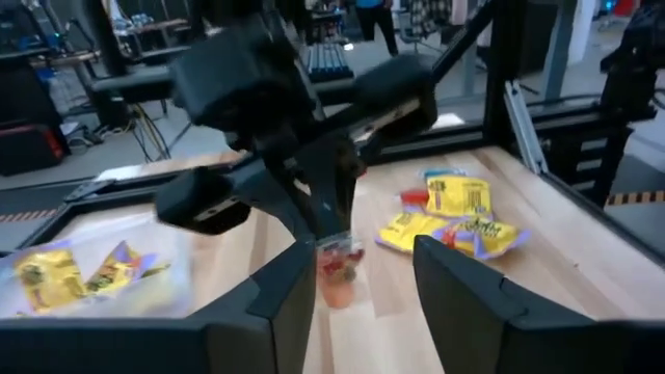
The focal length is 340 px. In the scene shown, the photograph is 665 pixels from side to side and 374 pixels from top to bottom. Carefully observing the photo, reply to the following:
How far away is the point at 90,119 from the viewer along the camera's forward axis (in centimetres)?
406.1

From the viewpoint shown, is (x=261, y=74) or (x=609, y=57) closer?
(x=261, y=74)

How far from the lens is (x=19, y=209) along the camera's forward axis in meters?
2.644

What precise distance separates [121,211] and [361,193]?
39.2 cm

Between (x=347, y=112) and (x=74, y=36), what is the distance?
5.303 meters

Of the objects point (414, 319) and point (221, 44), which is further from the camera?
point (414, 319)

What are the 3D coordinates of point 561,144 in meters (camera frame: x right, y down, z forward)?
(0.391, -0.078, 0.576)

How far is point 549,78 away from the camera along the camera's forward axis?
6.657 ft

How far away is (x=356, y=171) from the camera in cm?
21.7

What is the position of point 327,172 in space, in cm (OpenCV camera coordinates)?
(-0.4, -1.0, 18.9)

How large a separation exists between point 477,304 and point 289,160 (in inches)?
6.10

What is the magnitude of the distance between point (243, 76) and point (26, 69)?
444.9cm

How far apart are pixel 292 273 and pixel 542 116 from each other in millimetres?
664

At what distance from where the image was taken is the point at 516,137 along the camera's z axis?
0.517 meters

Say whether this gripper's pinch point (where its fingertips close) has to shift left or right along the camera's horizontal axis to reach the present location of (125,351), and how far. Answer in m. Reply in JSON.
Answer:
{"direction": "left", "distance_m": 0.033}

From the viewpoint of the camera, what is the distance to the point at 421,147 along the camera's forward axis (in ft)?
1.875

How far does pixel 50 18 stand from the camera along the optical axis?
3.704 m

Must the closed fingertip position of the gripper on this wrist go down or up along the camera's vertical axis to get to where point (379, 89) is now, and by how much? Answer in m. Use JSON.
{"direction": "up", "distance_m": 0.073}

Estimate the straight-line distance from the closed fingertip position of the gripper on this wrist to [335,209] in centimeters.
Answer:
8.0

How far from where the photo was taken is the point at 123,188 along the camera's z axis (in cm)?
59.8

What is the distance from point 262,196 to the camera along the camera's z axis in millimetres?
196

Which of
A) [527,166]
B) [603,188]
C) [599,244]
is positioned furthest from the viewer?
[603,188]

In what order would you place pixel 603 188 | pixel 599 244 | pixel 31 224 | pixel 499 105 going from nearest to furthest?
pixel 599 244 → pixel 499 105 → pixel 603 188 → pixel 31 224

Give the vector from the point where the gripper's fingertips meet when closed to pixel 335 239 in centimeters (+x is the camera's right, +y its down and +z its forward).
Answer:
(-1.0, 0.8, 7.7)

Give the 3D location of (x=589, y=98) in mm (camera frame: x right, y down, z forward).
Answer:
(493, -179, 646)

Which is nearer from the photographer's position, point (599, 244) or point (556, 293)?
point (556, 293)

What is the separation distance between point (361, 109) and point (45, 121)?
4.480 meters
